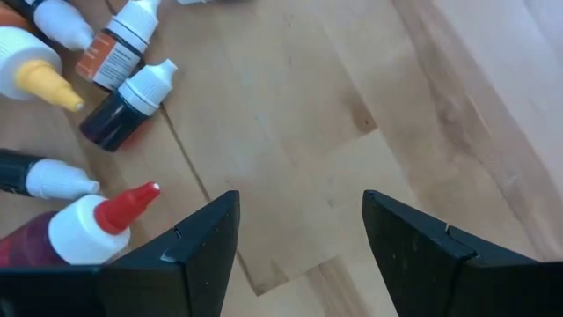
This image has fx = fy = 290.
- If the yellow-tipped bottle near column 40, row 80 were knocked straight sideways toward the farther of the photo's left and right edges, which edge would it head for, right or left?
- Right.
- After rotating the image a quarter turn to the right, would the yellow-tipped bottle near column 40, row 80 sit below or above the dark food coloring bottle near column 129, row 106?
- Above.
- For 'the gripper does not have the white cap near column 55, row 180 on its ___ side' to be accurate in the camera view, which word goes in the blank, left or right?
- Right.
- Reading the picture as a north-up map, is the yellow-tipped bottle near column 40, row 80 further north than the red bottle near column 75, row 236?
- Yes.
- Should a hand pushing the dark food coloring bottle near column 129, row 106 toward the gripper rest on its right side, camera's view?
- No.
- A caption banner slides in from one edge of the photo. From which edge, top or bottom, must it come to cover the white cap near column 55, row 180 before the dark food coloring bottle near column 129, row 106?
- Bottom.
